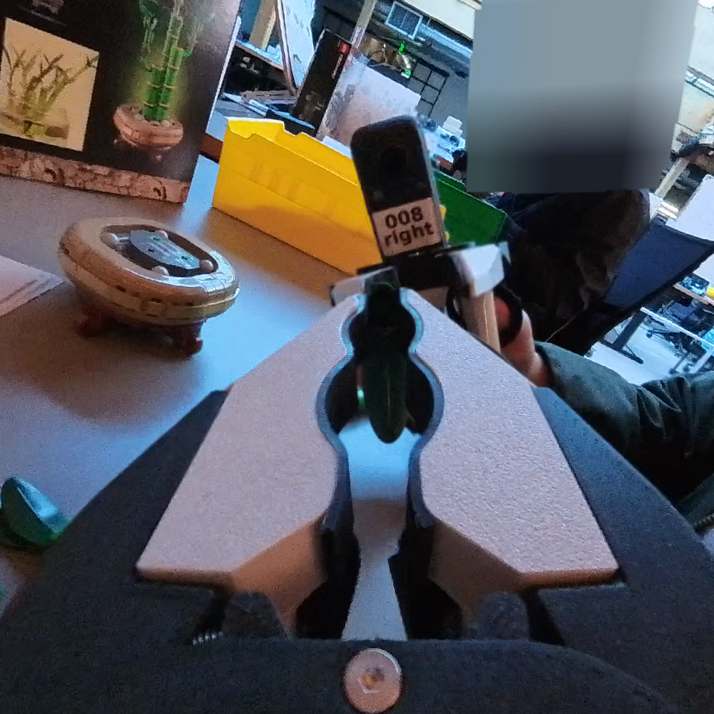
Estimate, in the real 3D scene, the distance from the surface at (256, 304) to the surface at (432, 531). Tell me briefly. Answer: It's about 382 mm.
Answer this for the image: the surface at (125, 499) closer to the camera than the surface at (156, 236)? Write 1 for yes and 0 for no. Answer: 1
Looking at this photo, what's the depth of the surface at (483, 438)? Tell me briefly. Answer: I'd say 83 mm.
How far into the scene is the surface at (256, 304), counting from the camera? Tell me briefly. Answer: The depth is 433 mm.
From the camera's point of view, is the surface at (363, 525) or the surface at (179, 685) farther away? Tell me briefly. Answer: The surface at (363, 525) is the more distant one.
Range to the surface at (432, 531)? Tell me briefly. Answer: Approximately 70 mm.
